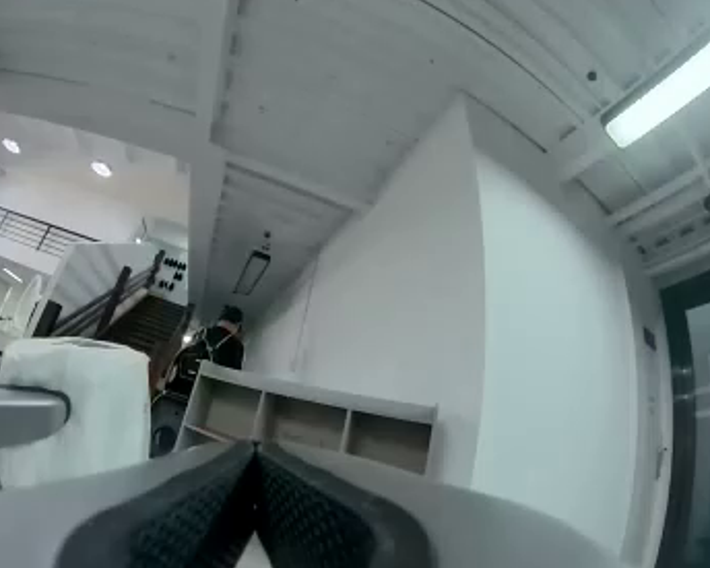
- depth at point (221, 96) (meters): 1.6
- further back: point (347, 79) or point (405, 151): point (405, 151)
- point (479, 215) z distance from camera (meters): 1.2
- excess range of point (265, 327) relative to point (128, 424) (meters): 4.2
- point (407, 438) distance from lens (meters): 1.0
